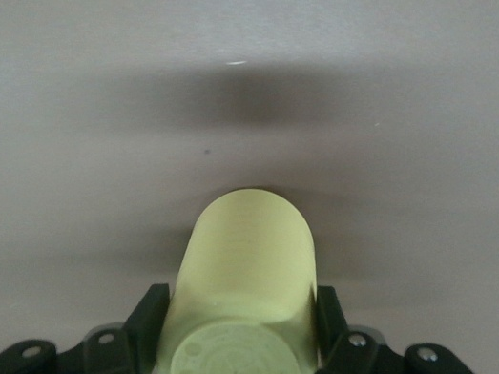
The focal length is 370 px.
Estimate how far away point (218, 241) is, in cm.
14.7
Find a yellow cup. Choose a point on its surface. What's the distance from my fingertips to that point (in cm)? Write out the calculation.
Where the fingertips would meet: pixel (245, 303), depth ~ 16.4 cm
Yellow cup: pixel (239, 337), depth ~ 11.5 cm
Forward = object depth - fingertip depth = 11.5 - 16.4 = -4.9 cm
Right of the fingertips ~ 0.1 cm
Down from the fingertips ~ -0.7 cm
Distance = sqrt(forward**2 + right**2 + down**2) = sqrt((-4.9)**2 + 0.1**2 + (-0.7)**2) = 5.0 cm
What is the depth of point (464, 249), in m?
0.207
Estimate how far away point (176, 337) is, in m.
0.118
